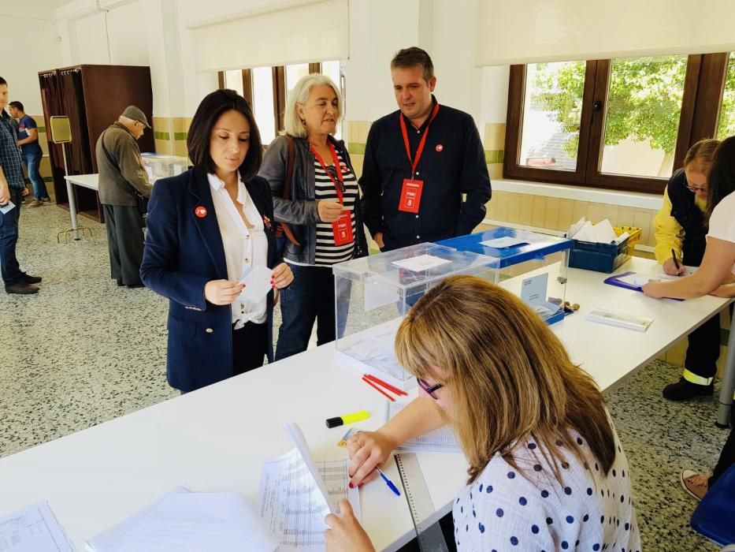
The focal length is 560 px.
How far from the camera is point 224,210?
1.72m

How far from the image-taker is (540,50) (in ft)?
10.6

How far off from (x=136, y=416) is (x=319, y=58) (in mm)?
3932

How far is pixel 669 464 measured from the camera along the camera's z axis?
90.4 inches

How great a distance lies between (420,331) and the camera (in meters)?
0.82

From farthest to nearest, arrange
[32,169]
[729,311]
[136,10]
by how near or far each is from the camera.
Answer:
[32,169] > [136,10] > [729,311]

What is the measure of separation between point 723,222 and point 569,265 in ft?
2.89

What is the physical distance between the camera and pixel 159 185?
162cm

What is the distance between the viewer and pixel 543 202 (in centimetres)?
343

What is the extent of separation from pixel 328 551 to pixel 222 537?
0.58 ft

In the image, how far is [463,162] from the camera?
2561 millimetres

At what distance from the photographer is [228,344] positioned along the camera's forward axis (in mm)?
1705

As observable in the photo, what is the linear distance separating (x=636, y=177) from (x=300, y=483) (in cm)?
291

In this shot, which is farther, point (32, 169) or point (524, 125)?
point (32, 169)

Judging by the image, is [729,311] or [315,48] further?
[315,48]

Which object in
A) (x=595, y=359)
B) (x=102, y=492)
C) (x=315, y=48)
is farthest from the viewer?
(x=315, y=48)

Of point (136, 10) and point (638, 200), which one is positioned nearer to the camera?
point (638, 200)

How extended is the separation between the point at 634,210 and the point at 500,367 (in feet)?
8.83

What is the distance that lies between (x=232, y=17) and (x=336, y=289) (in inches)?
182

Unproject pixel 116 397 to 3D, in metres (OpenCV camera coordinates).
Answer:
(-1.27, 0.62, 2.82)

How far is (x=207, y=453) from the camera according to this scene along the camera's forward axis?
1196mm

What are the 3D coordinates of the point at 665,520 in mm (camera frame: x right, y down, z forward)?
(1066, 875, 1990)

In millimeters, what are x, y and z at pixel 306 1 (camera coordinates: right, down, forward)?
(-502, -2274, 4605)
